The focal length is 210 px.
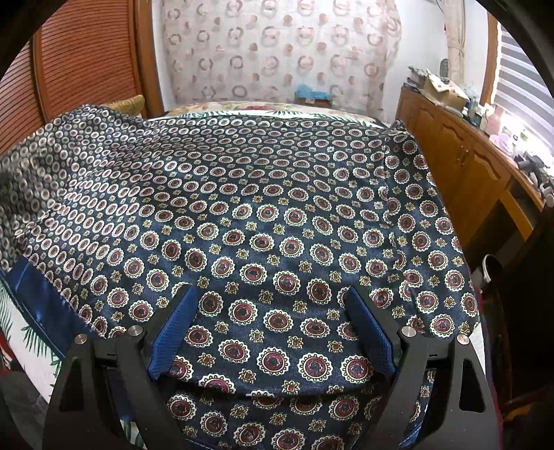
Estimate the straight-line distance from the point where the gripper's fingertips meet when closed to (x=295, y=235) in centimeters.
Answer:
3.8

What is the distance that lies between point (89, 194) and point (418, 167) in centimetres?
34.9

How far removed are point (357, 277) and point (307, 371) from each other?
0.065 metres

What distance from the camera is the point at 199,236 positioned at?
0.143m

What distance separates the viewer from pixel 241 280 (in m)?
0.121

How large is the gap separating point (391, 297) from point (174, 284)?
5.16 inches

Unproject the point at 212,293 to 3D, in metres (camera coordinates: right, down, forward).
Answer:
(-0.034, 0.036, 0.115)

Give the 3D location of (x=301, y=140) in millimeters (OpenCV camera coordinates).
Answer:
(36, -104, 232)

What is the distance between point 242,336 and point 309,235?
7.8 cm

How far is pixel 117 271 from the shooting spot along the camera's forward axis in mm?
118

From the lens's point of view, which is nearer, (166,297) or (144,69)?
(166,297)

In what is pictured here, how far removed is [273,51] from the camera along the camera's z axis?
4.714ft

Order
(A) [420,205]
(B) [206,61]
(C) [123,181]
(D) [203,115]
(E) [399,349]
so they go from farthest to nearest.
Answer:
(B) [206,61] > (D) [203,115] > (C) [123,181] > (A) [420,205] > (E) [399,349]

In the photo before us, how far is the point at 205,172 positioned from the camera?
0.198 m

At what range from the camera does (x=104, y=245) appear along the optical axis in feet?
0.440

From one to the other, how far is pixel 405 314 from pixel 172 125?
38.1 centimetres

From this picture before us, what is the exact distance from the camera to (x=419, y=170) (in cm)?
14.6

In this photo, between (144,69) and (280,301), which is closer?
(280,301)

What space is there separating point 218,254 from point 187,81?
2335 mm

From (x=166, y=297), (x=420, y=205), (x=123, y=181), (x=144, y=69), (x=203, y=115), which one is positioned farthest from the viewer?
(x=144, y=69)

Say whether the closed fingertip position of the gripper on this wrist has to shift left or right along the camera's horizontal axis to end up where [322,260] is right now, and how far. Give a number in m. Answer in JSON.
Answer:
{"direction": "right", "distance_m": 0.031}

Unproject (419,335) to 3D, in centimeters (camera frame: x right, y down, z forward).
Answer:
(5.9, 4.2, 6.2)

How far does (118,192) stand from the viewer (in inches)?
7.25

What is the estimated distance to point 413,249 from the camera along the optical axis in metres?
0.125

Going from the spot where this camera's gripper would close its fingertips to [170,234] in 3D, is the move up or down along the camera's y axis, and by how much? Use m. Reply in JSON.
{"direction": "up", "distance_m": 0.033}

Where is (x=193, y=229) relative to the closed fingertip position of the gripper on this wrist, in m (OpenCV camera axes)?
(-0.058, -0.037, 0.018)
